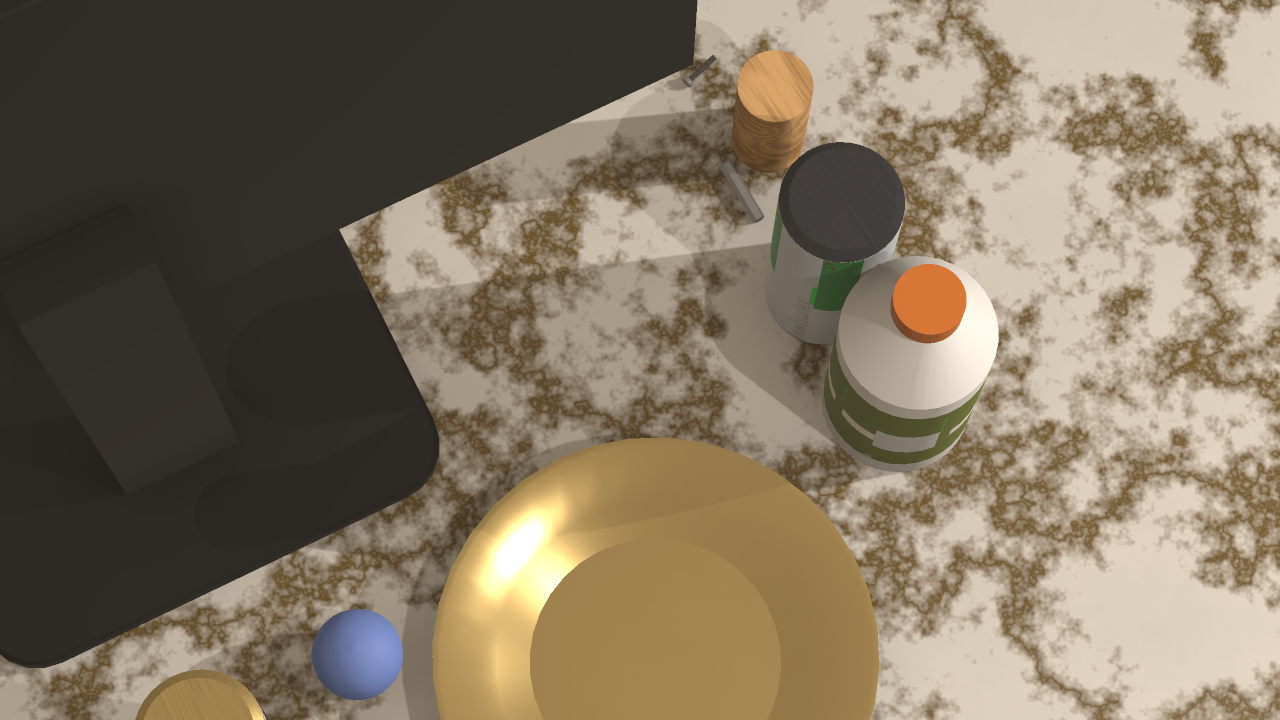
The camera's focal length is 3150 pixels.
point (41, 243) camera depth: 1.16 meters
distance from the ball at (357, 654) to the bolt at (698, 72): 0.32 meters
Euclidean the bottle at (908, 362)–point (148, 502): 0.35 meters
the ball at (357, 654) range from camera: 1.36 meters
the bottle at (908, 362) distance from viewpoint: 1.30 meters
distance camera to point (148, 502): 1.41 meters
